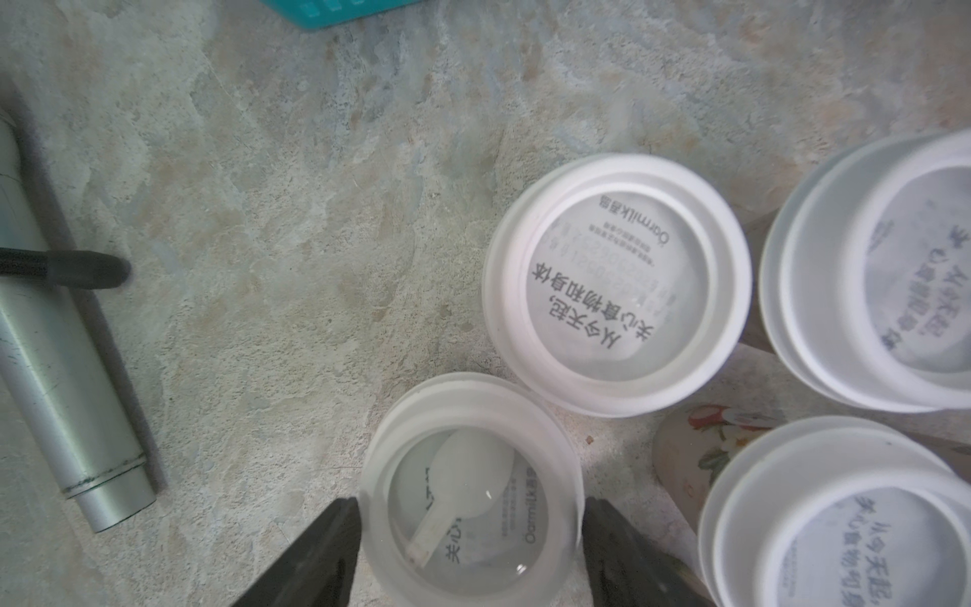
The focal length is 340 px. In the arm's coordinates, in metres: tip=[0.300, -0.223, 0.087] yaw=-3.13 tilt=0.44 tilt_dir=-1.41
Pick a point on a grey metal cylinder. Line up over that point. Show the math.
Grey metal cylinder: pixel (92, 466)
Going straight down, the gripper lands at: (484, 417)
Gap right in the image: about -0.189 m
Gap up in the image: about -0.018 m
Image right, in the arm's axes = (cos(yaw), sin(yaw)) = (cos(-3.13), sin(-3.13)) = (-1.000, -0.012)
Image up, in the arm's axes = (-sin(yaw), cos(yaw)) = (0.012, -1.000)
Move = gap right * image right + gap up * image up = -0.189 * (-1.000, -0.012) + (-0.018) * (0.012, -1.000) = (0.189, 0.020) m
Goal = tip + move = (0.300, -0.223) + (0.189, 0.020) = (0.489, -0.203) m
Length of the move = sqrt(0.189^2 + 0.020^2) = 0.190 m
Lined up to begin with (within 0.02 m)? 0.190 >= 0.02, so no
